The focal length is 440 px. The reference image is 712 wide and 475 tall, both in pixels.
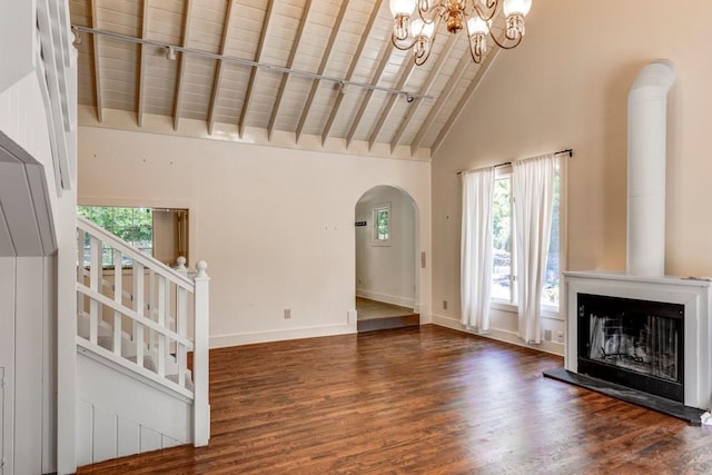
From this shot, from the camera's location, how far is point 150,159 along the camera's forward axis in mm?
5375

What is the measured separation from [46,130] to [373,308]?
658 centimetres

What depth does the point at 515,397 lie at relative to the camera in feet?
12.8

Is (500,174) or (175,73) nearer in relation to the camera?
(175,73)

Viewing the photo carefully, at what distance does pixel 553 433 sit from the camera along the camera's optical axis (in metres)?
3.16

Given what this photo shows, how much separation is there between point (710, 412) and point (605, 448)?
1.25 metres

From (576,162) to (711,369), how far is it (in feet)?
8.02

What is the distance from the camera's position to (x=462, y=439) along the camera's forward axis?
10.0 feet

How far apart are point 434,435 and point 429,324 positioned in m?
4.12

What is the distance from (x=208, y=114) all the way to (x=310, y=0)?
1.97 metres

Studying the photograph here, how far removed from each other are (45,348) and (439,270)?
5.56 m

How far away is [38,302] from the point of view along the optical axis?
8.40 ft

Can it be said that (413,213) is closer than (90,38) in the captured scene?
No

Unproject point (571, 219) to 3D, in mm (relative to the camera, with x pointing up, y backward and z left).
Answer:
(207, -5086, -2501)

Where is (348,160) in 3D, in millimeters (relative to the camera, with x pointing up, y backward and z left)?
(1165, -6641, 110)

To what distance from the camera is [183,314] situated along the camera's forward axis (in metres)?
3.02

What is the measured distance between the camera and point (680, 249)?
4133 mm

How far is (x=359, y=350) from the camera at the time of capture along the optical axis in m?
5.57

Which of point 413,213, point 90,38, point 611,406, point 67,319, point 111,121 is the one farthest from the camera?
point 413,213

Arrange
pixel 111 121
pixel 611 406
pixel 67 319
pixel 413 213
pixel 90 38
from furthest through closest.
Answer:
pixel 413 213, pixel 111 121, pixel 90 38, pixel 611 406, pixel 67 319

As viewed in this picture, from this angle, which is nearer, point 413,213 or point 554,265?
point 554,265

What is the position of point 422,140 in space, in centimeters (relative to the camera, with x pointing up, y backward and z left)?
(154, -696, -105)

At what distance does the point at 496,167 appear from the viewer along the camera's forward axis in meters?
5.96
